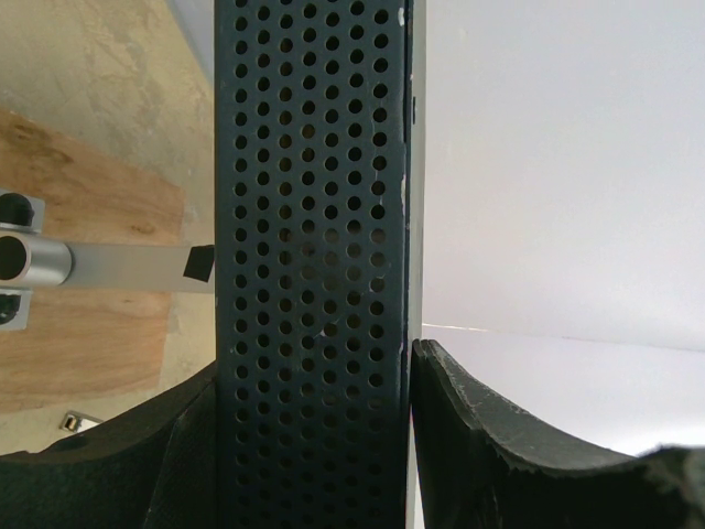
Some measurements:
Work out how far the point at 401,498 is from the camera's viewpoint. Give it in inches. 3.9
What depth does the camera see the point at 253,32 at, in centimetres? 9.9
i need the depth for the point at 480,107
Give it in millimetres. 582
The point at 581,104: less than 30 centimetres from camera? no
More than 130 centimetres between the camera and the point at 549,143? no
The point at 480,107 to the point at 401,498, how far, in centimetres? 56.0
